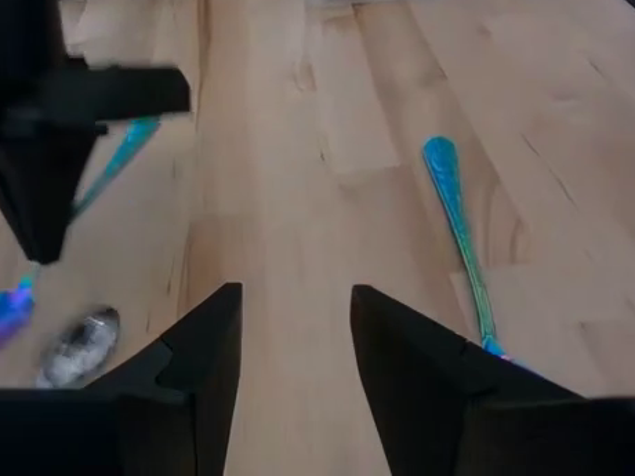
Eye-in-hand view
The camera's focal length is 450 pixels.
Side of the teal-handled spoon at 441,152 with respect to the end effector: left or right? Right
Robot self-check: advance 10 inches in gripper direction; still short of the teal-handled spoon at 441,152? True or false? False
